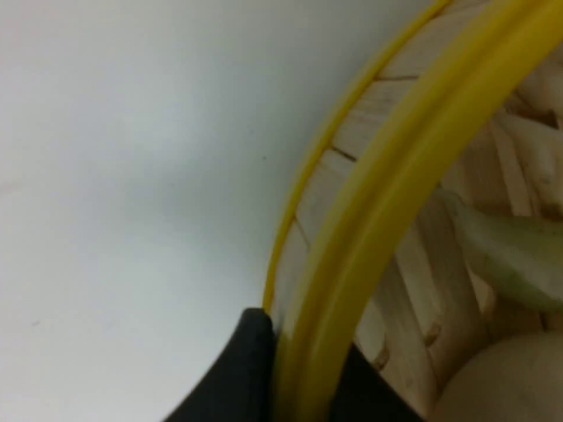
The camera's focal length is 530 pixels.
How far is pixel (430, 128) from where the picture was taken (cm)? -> 7.3 centimeters
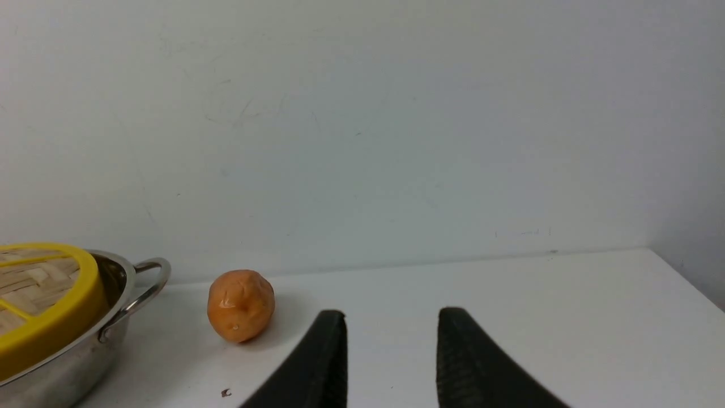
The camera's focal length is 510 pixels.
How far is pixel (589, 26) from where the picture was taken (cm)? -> 49.3 centimeters
